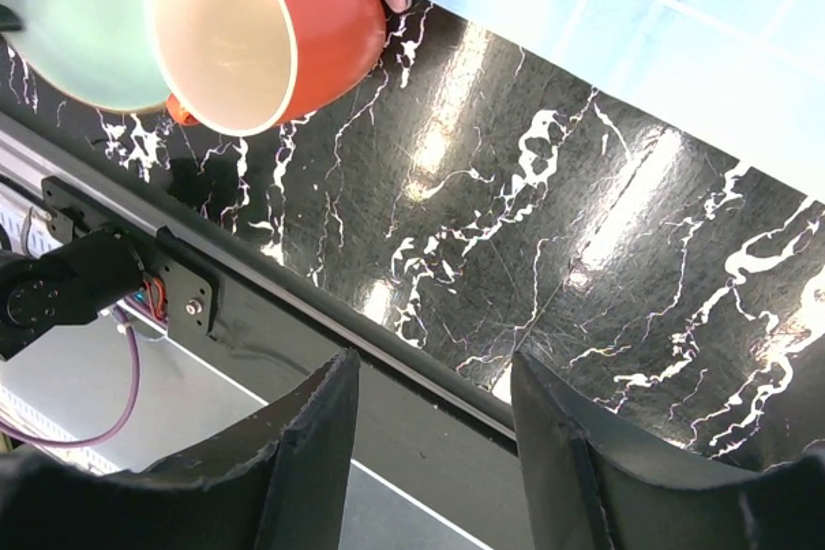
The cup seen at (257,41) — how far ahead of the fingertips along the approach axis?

7.4 inches

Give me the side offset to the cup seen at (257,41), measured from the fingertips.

Left by 3.5 inches

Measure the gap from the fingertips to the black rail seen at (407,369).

11.3 inches

